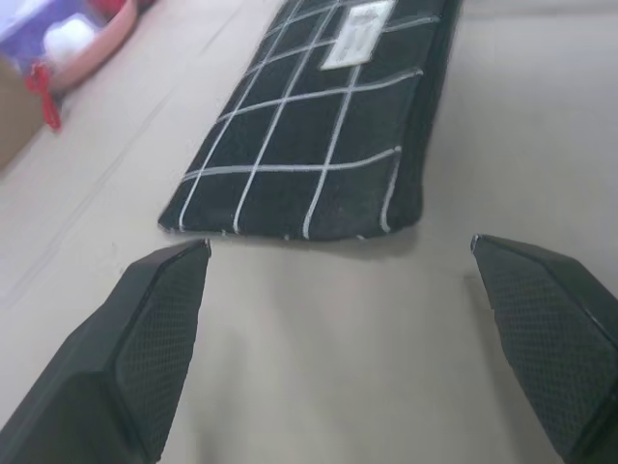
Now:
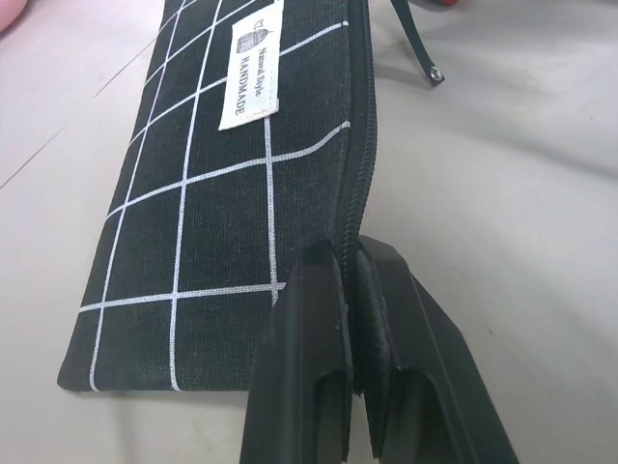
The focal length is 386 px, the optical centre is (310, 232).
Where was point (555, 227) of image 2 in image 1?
[586, 62]
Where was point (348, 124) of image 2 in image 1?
moved
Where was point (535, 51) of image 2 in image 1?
out of view
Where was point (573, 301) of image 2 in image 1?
[601, 112]
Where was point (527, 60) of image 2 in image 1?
out of view
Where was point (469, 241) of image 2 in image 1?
[502, 91]
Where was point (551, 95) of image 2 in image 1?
out of view
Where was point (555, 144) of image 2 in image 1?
out of view
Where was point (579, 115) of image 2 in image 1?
out of view
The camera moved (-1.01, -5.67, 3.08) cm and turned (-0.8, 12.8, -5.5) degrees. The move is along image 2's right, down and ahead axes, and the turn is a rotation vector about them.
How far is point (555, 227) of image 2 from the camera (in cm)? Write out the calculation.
Same point in image 1: (586, 62)
Lens distortion: small
Without the rotation = (586, 62) rotated by (0.8, -12.8, 5.5) degrees = (486, 97)
Disparity in y = 97 - 227 = -130 px
Pixels from centre = 97 - 232 = -135 px
Depth = (focal length · move down - pixels from centre · move ahead) / disparity = (386 · (-5.67) - (-135) · 3.08) / (-130) = (-2188.62 - (-415.8)) / (-130) = -1772.82 / (-130) = 13.6 cm
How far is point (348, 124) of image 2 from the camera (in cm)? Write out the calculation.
Same point in image 1: it moved, so can't triangulate
Depth by eye ≈ 10.9 cm
